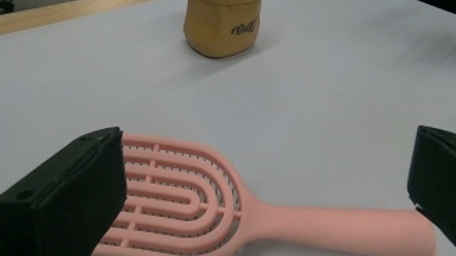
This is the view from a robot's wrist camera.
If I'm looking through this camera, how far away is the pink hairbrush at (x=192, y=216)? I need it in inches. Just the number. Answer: 6.4
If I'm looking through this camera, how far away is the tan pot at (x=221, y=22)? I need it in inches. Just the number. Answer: 11.9
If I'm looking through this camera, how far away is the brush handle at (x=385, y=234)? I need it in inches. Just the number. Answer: 6.5
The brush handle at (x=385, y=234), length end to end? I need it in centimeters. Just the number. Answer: 10.0
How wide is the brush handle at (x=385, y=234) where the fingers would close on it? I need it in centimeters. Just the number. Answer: 2.3
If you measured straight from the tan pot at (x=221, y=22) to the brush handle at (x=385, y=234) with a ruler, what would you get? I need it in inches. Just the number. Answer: 9.1
